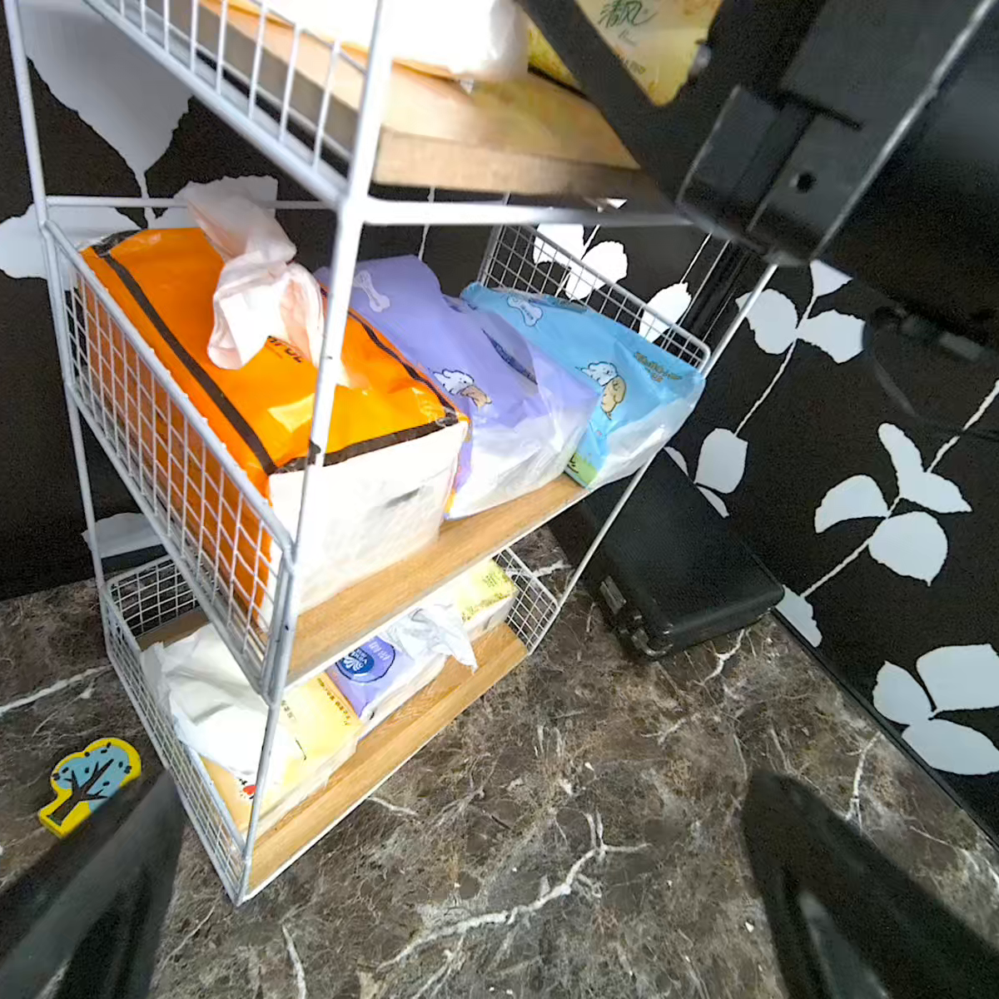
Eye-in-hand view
Which way, up or down in the wrist camera picture, should the jaws move so they point straight at the orange pack at 395,439? Reply in plain English. -> It's up.
Would a 20 cm advance of the TCP along its approach vector fall short of the orange pack at 395,439? -> no
Along the tool's pointing axis, how far past the tip is the lilac pack at 528,404, in cm? Reply in plain English. -> Estimated 19.4 cm.
left or right of the gripper, the lilac pack at 528,404? Reply in plain English. -> For the lilac pack at 528,404, it's right.
Need the left-right offset of the blue pack at 650,386 wrt the fingertips. In cm, please. Reply in plain English. -> 10.4 cm to the right or so.
Does the end effector have to travel left to line up with the orange pack at 395,439? -> yes
